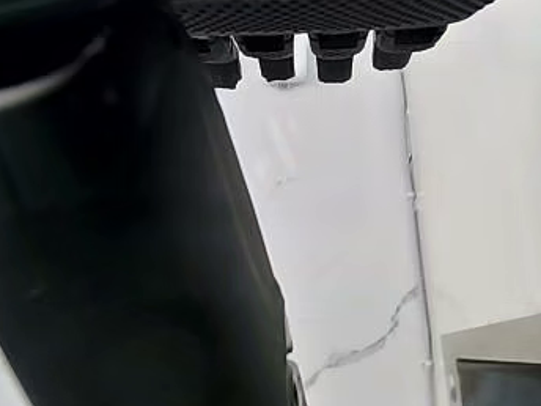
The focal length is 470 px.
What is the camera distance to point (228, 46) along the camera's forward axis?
0.373 ft

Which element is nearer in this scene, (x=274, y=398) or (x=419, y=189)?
(x=274, y=398)

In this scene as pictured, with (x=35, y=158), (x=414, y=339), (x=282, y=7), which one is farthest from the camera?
(x=414, y=339)

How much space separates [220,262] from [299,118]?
2.062 feet

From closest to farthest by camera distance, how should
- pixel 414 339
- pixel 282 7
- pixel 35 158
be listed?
pixel 35 158 < pixel 282 7 < pixel 414 339

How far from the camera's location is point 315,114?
0.675 m

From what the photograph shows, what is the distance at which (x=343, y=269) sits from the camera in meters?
0.602

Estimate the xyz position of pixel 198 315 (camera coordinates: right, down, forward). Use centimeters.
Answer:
(-0.9, 1.4, 6.3)

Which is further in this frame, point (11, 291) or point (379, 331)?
point (379, 331)

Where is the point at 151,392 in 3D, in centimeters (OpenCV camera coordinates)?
(-1.5, 2.4, 6.4)

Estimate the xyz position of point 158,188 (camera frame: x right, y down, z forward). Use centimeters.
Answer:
(-1.3, -0.2, 5.7)

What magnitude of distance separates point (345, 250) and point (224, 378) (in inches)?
21.76

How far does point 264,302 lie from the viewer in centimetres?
7.6

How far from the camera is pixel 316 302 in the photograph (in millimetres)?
597

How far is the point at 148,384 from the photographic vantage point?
0.063 meters

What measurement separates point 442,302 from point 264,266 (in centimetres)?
35.4

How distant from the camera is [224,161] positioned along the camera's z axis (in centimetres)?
6.8

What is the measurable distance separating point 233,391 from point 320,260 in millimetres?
550

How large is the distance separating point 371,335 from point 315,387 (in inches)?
3.52

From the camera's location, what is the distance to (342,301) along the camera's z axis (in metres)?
0.591

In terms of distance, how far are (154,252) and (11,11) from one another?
1.22 inches

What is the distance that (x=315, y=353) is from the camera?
0.580 meters

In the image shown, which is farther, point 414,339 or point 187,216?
point 414,339
